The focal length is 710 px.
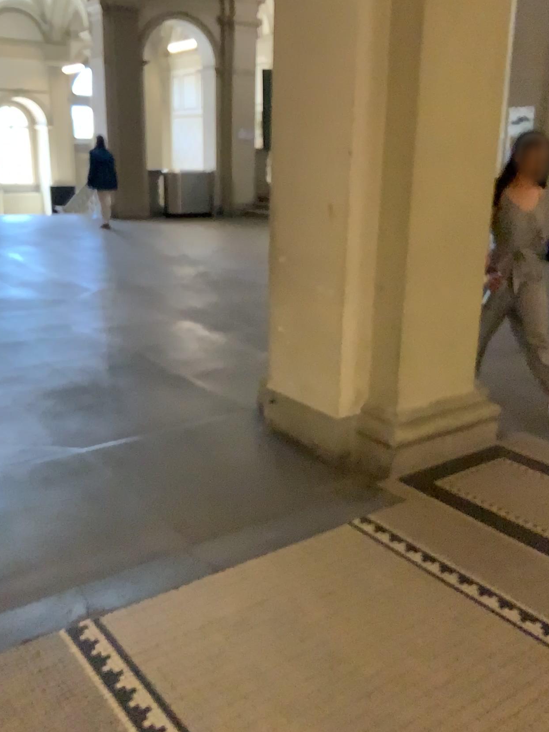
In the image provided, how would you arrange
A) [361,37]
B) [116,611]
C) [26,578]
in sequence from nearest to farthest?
[116,611] → [26,578] → [361,37]

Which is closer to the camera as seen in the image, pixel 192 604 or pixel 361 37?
pixel 192 604

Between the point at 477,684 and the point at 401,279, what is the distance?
174 cm

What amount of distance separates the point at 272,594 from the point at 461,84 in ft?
7.14

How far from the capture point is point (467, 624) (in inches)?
85.5

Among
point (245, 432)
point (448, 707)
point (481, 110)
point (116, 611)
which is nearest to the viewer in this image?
point (448, 707)

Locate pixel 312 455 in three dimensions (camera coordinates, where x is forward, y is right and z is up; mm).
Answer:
(3436, 181, -431)

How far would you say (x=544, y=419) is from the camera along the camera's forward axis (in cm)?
387

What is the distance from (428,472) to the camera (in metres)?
3.23

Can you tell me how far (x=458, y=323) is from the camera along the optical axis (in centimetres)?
332

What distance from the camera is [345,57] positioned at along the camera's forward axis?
2.90 metres

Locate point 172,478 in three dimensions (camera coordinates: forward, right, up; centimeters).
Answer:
(315, -45, -50)

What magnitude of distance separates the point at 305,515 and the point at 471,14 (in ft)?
7.05

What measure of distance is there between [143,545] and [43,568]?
349 mm

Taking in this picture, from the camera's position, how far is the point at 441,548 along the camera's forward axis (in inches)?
102

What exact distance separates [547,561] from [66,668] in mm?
1633

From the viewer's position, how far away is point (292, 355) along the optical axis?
3514 mm

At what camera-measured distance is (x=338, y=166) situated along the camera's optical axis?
301 cm

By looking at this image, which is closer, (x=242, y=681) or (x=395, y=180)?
(x=242, y=681)

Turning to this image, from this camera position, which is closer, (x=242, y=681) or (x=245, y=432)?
(x=242, y=681)

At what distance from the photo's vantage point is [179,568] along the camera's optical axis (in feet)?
8.04

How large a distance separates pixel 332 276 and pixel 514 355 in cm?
214

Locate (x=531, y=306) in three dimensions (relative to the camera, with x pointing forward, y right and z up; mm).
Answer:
(3947, 1421, 331)
